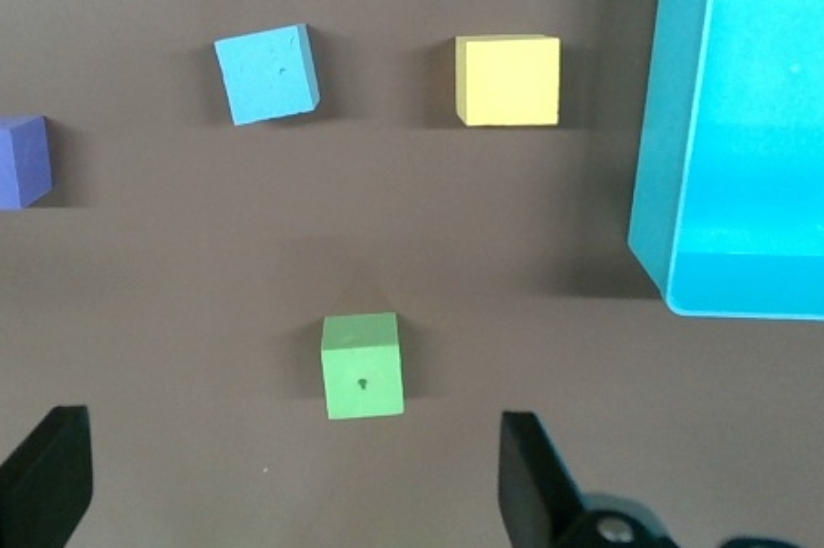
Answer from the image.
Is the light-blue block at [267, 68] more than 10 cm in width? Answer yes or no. No.
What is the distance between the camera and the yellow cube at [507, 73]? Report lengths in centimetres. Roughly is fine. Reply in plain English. Roughly 48 cm from the viewpoint.
